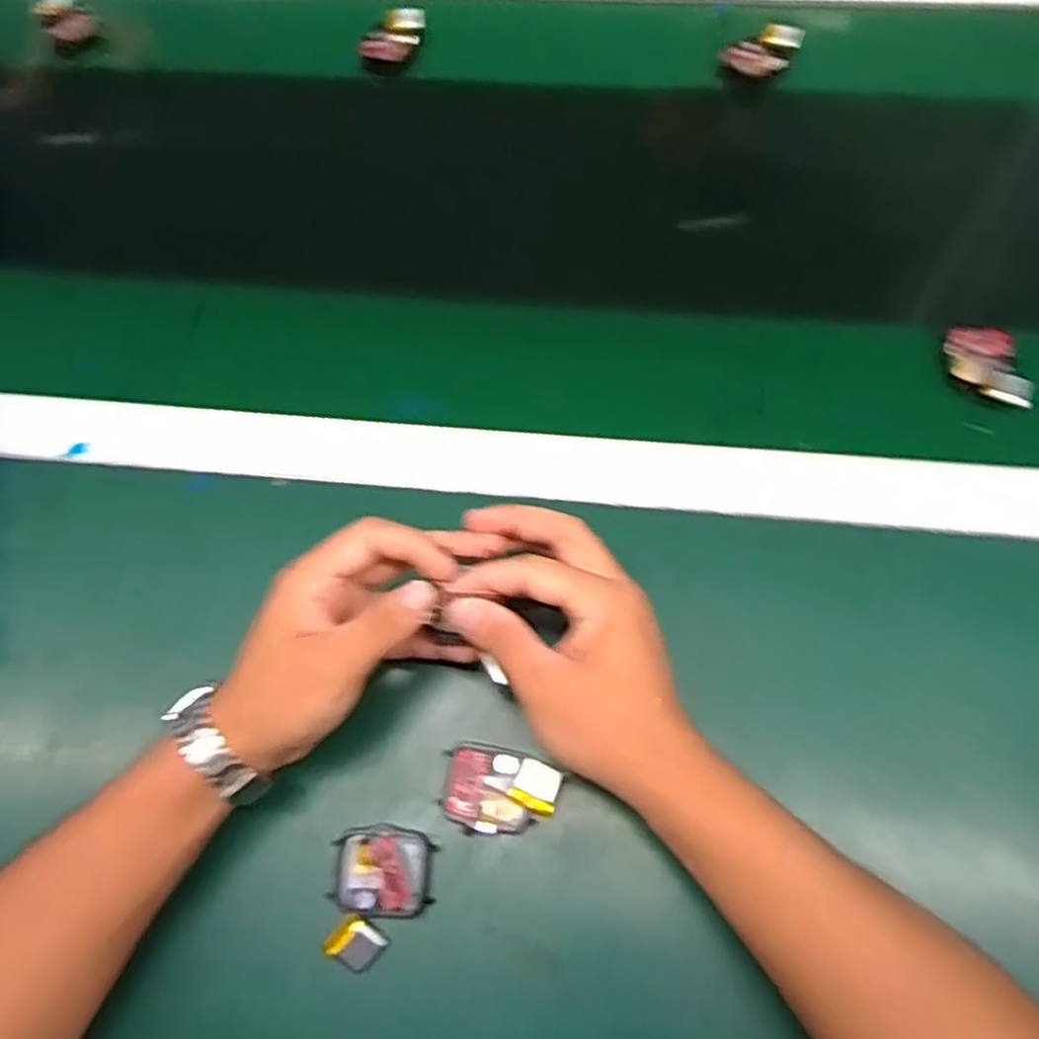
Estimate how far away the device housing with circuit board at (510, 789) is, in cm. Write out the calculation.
Edge pixels: (442, 789), (560, 789)
Actual span: about 5.7 cm
Span in the image = 560 - 442 = 118 px
Focal length: about 790 px
Depth = focal length * actual span / span in the image = 790 * 5.7 / 118 = 38.2 cm
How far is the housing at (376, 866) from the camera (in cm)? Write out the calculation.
Edge pixels: (334, 872), (431, 872)
Actual span: about 4.5 cm
Span in the image = 431 - 334 = 97 px
Depth = focal length * actual span / span in the image = 790 * 4.5 / 97 = 36.6 cm
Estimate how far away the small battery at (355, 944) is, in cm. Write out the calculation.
Edge pixels: (369, 920), (334, 960)
Actual span: about 2.4 cm
Span in the image = sqrt((369 - 334)^2 + (960 - 920)^2) = 53 px
Depth = focal length * actual span / span in the image = 790 * 2.4 / 53 = 35.8 cm
